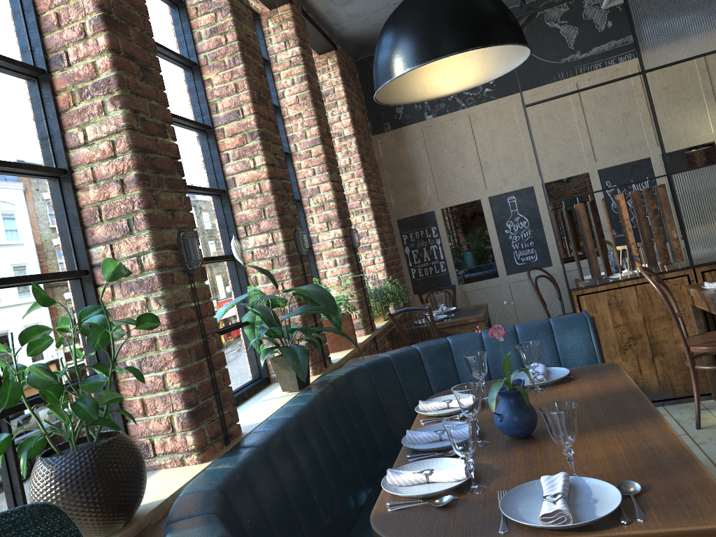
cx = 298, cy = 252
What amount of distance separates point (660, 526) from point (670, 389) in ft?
10.1

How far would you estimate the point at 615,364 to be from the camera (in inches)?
103

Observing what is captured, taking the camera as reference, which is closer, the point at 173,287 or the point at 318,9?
the point at 173,287

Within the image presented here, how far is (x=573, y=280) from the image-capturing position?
5668 mm

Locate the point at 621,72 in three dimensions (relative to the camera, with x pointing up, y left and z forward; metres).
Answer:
(1.60, -2.86, 5.48)

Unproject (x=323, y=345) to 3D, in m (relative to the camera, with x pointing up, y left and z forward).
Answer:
(-0.50, -0.13, 3.35)

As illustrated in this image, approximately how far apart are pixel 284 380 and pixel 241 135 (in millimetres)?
1256

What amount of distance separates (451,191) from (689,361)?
290cm

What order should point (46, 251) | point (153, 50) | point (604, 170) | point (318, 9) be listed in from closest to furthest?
point (46, 251) < point (153, 50) < point (318, 9) < point (604, 170)

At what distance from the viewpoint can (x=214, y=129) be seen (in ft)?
10.6

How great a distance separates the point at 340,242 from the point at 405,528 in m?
2.85

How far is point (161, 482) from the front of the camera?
6.05ft

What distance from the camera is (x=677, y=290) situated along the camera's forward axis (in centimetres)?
386

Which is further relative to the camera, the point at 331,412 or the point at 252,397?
the point at 252,397

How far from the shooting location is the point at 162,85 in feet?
7.40

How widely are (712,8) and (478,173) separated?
94.1 inches

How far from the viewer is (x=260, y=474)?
1.89m

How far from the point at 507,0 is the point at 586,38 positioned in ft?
2.61

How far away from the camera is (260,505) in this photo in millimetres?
1818

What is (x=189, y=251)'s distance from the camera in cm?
207

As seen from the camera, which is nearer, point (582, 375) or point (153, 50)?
point (153, 50)

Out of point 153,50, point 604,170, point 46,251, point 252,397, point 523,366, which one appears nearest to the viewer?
point 46,251

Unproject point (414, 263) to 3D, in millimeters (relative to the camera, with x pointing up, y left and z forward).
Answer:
(-113, -1141, 6124)
